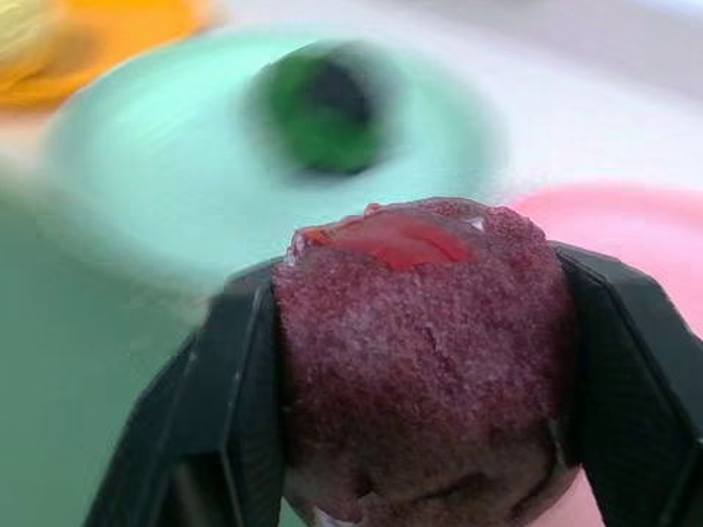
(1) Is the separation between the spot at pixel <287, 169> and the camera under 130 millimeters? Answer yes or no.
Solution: no
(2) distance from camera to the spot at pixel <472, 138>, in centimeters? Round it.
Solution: Around 27 centimeters.
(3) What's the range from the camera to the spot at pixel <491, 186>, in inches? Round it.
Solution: About 11 inches from the camera.
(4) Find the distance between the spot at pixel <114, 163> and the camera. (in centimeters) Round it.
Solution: Roughly 26 centimeters.
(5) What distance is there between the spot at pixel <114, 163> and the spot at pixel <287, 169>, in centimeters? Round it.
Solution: It's about 8 centimeters.
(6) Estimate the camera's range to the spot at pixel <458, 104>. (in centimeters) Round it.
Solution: Estimated at 29 centimeters.
